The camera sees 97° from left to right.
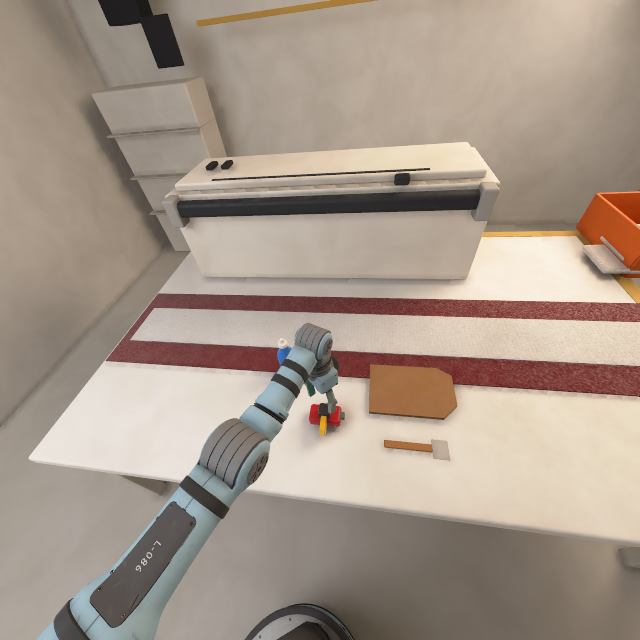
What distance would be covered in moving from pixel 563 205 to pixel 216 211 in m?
3.423

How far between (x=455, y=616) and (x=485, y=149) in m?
3.305

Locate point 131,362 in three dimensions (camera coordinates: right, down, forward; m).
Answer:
(-0.839, 0.189, 1.261)

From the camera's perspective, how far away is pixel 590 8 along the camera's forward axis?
6.404ft

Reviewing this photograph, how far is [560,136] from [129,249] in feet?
13.868

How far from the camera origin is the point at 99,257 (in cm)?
264.5

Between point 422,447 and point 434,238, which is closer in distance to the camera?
point 422,447

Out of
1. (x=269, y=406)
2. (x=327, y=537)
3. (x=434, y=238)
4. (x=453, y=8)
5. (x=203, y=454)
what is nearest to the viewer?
(x=203, y=454)

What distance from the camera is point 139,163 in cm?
265.9

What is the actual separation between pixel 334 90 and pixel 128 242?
8.152 ft

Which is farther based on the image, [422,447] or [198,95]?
[198,95]

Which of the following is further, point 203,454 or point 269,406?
point 269,406

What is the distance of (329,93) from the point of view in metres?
2.484

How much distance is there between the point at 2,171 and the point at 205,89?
1605 mm

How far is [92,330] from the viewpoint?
256.3 centimetres

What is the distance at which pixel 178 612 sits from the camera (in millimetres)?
1242

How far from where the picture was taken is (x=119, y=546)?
1.427 metres

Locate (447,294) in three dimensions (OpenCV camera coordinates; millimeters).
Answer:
(619, -124, 1376)

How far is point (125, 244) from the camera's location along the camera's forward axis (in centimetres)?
292.3

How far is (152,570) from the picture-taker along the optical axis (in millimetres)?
327

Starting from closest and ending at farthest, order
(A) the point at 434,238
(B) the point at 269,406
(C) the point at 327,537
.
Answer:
1. (B) the point at 269,406
2. (A) the point at 434,238
3. (C) the point at 327,537

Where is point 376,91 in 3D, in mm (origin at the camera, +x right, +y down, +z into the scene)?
(485, -1961, 2431)

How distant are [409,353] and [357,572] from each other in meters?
1.028
